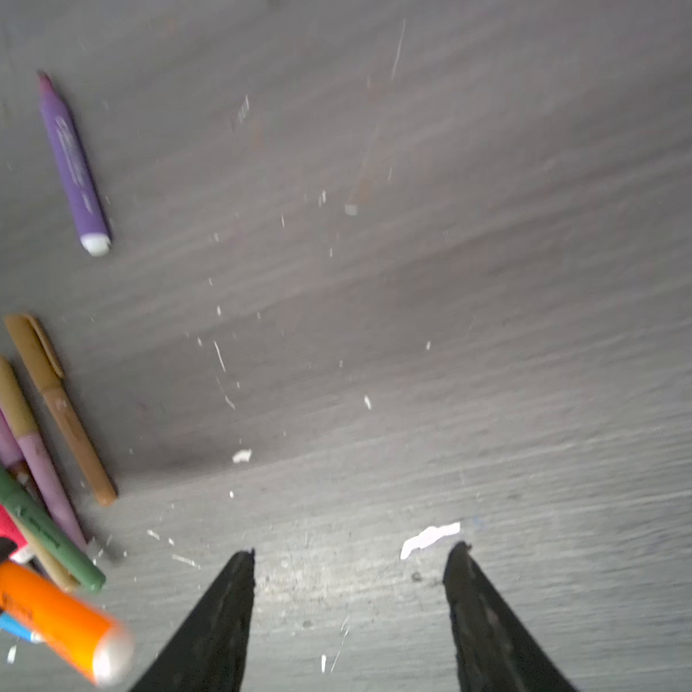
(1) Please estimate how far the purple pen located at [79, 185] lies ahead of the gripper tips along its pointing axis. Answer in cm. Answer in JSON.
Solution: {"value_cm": 19.9}
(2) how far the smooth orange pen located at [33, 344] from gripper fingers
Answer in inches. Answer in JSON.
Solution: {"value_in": 10.7}
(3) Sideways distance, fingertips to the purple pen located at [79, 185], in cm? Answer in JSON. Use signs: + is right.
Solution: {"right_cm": -16.8}
